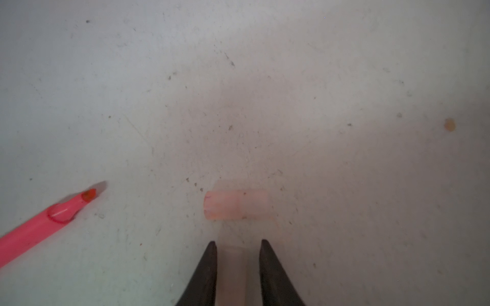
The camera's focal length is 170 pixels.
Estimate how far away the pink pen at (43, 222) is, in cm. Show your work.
True span ≈ 1.4 cm
Endpoints: (38, 214), (51, 234)
Span in pixels = √((51 - 38)² + (234 - 214)²) = 24 px
Depth = focal length × true span / span in pixels = 170 × 1.4 / 24 = 9.9 cm
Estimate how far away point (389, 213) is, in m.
0.095
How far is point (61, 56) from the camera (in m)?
0.152
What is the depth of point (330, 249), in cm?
9.4
